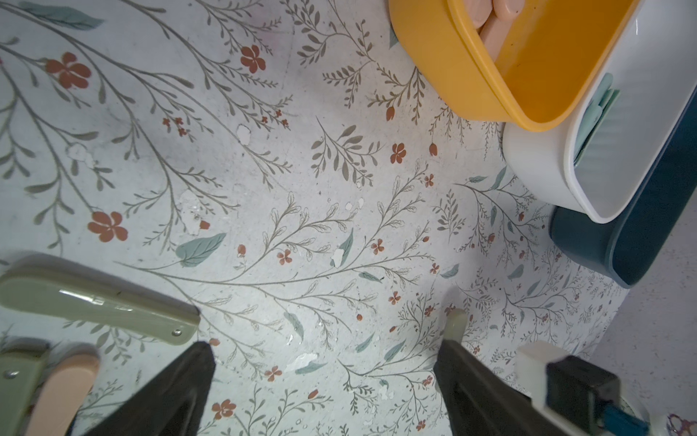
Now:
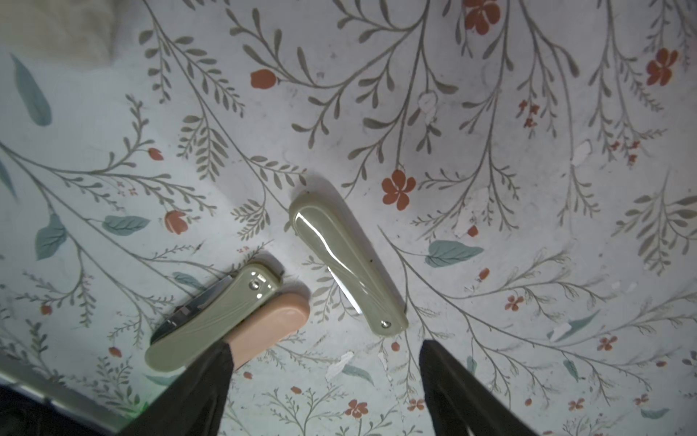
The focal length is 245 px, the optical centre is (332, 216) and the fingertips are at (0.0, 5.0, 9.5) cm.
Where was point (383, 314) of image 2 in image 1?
[167, 326]
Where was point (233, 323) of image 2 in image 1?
[16, 417]
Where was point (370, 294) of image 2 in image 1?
[144, 318]
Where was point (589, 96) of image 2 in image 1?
[215, 96]
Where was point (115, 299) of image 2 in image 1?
out of view
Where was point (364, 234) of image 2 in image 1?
[106, 273]
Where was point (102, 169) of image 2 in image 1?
out of view
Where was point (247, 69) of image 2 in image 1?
out of view
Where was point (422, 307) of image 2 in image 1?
[211, 300]
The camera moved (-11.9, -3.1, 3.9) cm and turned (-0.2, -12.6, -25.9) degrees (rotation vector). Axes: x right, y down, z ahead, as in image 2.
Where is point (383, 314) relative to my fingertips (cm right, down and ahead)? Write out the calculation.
Match in image 1: (167, 326)
Lens distortion: small
With the camera's turn undone = (167, 326) rotated by (0.2, 12.6, 25.9) degrees = (209, 250)
Parallax in x = 209 - 383 = -174 px
Pixels from centre = 209 - 332 = -123 px
Depth = (focal length · move right - pixels from centre · move ahead) / parallax = (245 · (-11.9) - (-123) · 3.9) / (-174) = (-2915.5 - (-479.7)) / (-174) = -2435.8 / (-174) = 14.0 cm
Right of the camera ≈ 3.0 cm
Down from the camera ≈ 5.2 cm
From the fingertips = (right, down, depth) - fingertips = (3.0, 5.2, 14.0) - (0.0, 5.0, 9.5) = (3.0, 0.2, 4.5) cm
Between the fingers? no
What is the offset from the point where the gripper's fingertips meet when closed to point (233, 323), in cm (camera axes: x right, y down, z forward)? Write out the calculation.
Match in image 1: (16, 417)
Lens distortion: small
With the camera's turn undone = (16, 417) rotated by (0.2, 12.6, 25.9) degrees = (90, 259)
Parallax in x = 90 - 233 = -143 px
Pixels from centre = 90 - 332 = -242 px
Depth = (focal length · move right - pixels from centre · move ahead) / parallax = (245 · (-11.9) - (-242) · 3.9) / (-143) = (-2915.5 - (-943.8)) / (-143) = -1971.7 / (-143) = 13.8 cm
Right of the camera ≈ -5.5 cm
Down from the camera ≈ 5.6 cm
From the fingertips = (right, down, depth) - fingertips = (-5.5, 5.6, 13.8) - (0.0, 5.0, 9.5) = (-5.5, 0.6, 4.3) cm
Between the fingers? no
